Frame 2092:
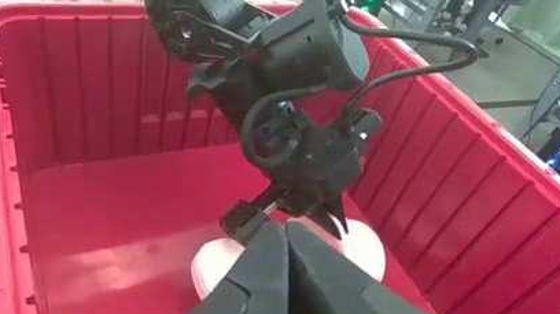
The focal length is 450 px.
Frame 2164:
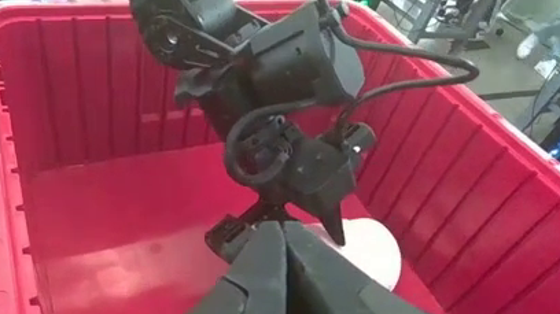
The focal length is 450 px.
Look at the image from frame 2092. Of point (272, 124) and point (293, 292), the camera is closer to point (293, 292).
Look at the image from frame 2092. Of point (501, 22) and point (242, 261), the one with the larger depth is point (501, 22).
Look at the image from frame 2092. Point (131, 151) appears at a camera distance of 0.567m.
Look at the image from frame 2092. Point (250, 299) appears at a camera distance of 0.067m.
